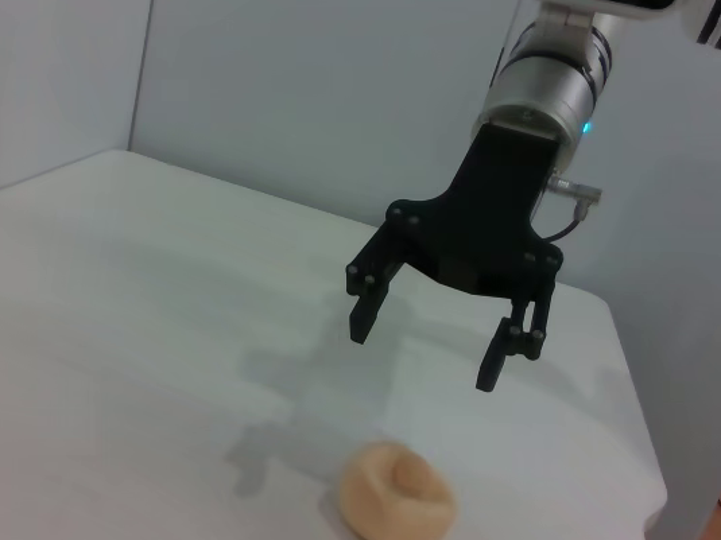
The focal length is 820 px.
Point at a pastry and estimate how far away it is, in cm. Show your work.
Pixel: (396, 497)
Edges: (346, 463), (442, 537)
Size in the image = sqrt((442 - 346)^2 + (537 - 463)^2) = 121 px
Real size ≈ 6.1 cm
Distance from the camera = focal length * real size / size in the image = 820 * 6.1 / 121 = 41.3 cm
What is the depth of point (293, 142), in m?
0.934
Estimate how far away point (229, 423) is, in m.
0.498
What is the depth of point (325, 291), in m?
0.722
